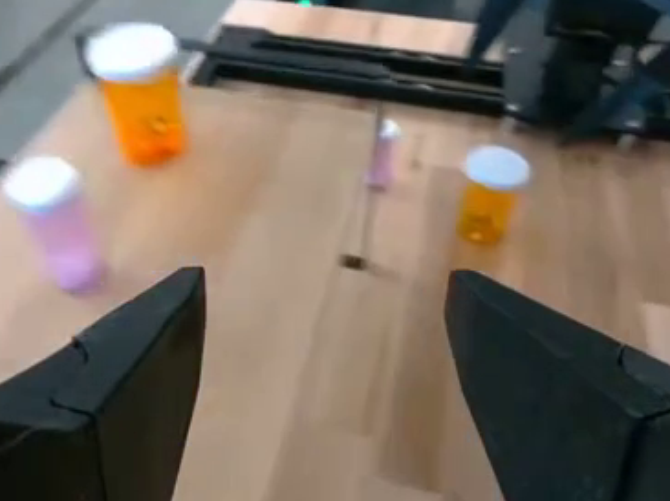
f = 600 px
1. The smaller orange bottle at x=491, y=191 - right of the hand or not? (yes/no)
Yes
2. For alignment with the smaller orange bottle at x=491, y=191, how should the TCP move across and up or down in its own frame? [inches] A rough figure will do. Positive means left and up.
(-6, -4)
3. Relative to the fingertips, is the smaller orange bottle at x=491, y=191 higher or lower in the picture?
Higher
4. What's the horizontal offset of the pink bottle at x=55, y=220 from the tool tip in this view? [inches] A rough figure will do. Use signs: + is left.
4
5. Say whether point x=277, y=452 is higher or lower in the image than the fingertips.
Lower
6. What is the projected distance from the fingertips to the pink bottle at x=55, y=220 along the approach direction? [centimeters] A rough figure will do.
13
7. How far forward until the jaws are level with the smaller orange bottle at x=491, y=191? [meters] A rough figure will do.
0.32
